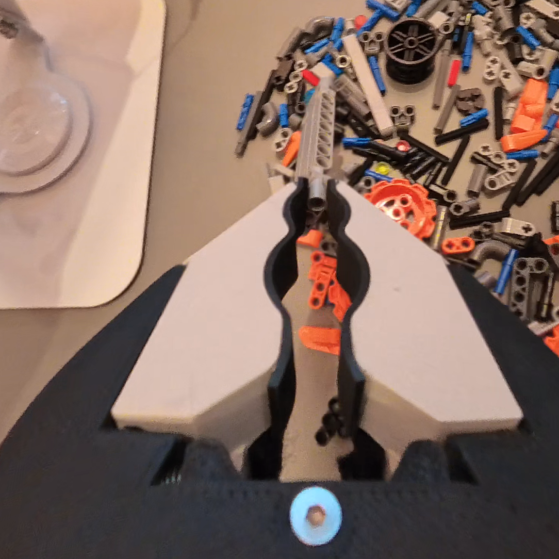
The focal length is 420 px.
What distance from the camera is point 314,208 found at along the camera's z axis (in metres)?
0.140

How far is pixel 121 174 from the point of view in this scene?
261mm

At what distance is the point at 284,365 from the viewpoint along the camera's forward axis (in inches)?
2.97

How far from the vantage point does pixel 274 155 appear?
24.2 centimetres

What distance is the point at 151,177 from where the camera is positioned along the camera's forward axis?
0.853ft

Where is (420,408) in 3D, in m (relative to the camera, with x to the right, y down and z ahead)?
(0.022, 0.019, 0.066)

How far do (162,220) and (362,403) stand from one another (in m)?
0.208

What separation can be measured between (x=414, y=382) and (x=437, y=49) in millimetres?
207

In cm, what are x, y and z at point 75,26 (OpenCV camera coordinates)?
(-14.3, -18.2, 28.7)

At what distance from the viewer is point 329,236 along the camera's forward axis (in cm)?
22.2

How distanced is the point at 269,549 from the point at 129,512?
0.017 m

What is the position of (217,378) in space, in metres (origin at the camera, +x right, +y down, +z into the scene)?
(-0.010, 0.015, 0.074)

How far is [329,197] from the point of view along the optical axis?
12.1cm

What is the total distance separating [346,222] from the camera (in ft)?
0.361

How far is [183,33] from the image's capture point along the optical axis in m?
0.270

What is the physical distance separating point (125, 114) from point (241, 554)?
274mm

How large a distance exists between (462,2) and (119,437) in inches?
10.74
